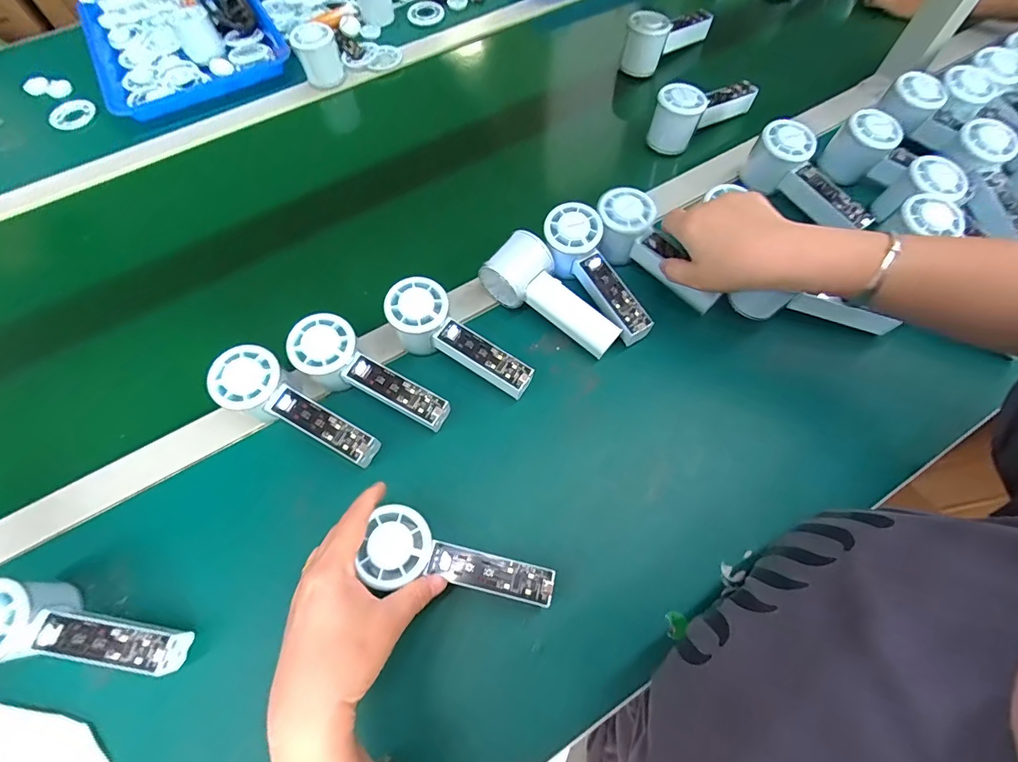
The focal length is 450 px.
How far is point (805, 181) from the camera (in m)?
0.481
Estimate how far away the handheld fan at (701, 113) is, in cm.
57.1
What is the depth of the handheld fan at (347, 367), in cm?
42.3
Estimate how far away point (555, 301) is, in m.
0.431
